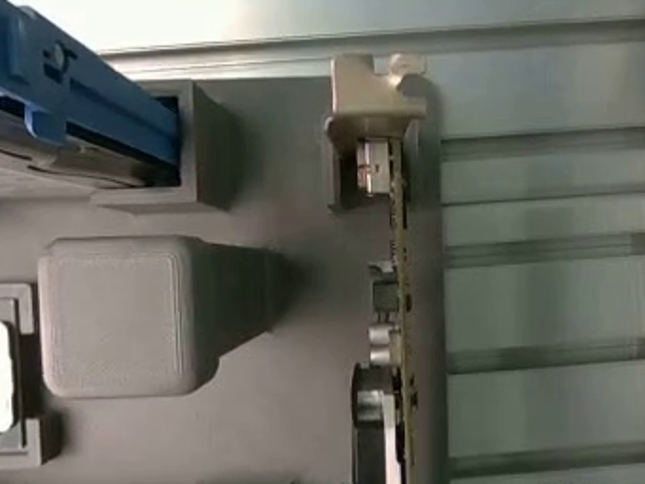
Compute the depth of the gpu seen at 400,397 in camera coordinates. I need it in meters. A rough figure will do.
~0.20 meters.

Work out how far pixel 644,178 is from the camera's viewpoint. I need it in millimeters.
~267 millimeters.

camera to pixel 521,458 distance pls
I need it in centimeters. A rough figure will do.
~27 centimeters.

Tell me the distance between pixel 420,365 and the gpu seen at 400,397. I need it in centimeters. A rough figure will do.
~8 centimeters.

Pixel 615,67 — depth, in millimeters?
~268 millimeters.

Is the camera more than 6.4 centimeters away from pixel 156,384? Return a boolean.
True

